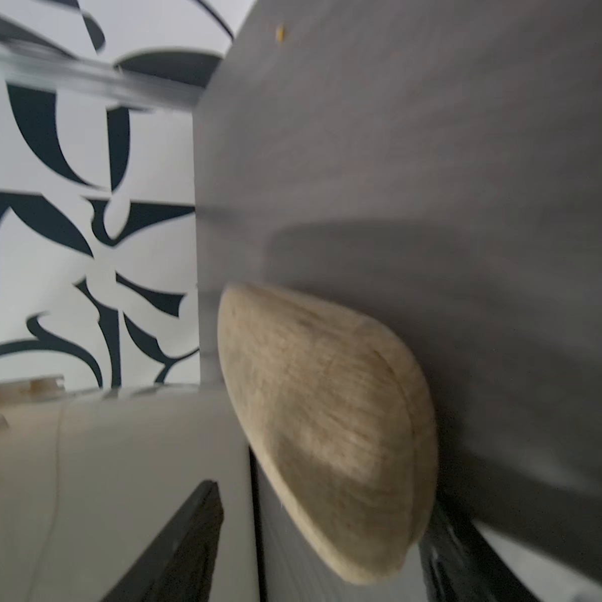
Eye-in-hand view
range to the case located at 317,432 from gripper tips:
1.9 centimeters.
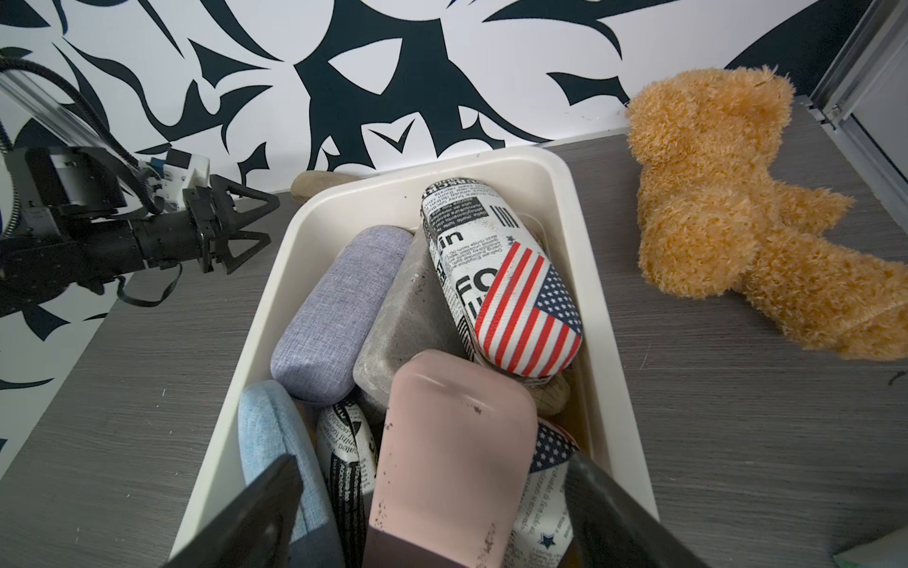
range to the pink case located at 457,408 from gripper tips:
4.4 centimeters.
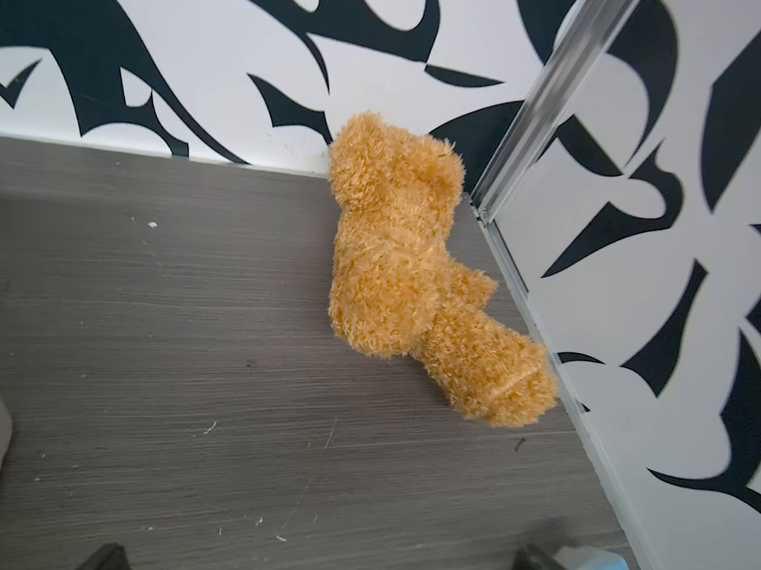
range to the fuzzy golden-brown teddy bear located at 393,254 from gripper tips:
15.6 centimeters.
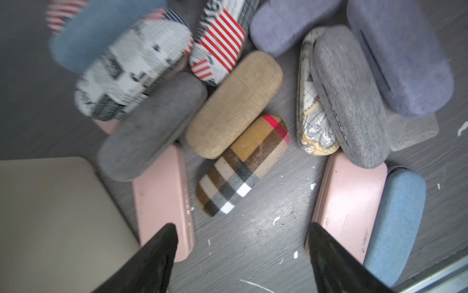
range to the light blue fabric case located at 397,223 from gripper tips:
26.1 centimeters.
